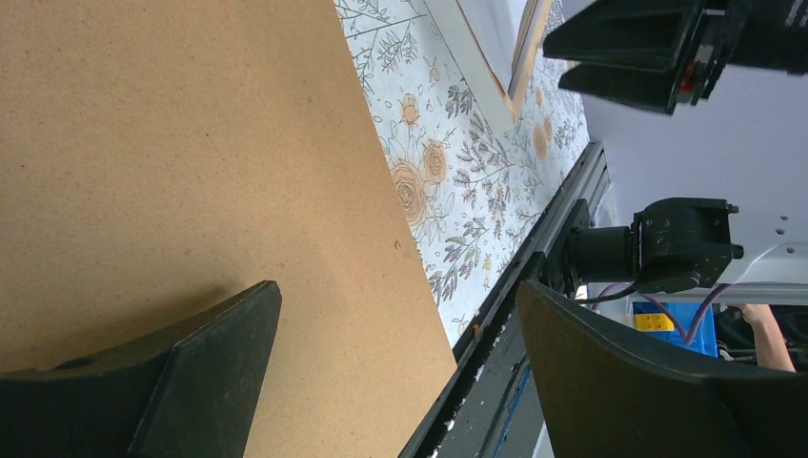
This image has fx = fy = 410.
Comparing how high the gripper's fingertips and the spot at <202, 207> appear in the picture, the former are lower.
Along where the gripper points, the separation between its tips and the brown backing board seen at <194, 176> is 3 centimetres.
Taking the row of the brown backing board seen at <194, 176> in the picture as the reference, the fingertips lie below it.
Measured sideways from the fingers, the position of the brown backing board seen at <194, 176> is 7 centimetres to the left.
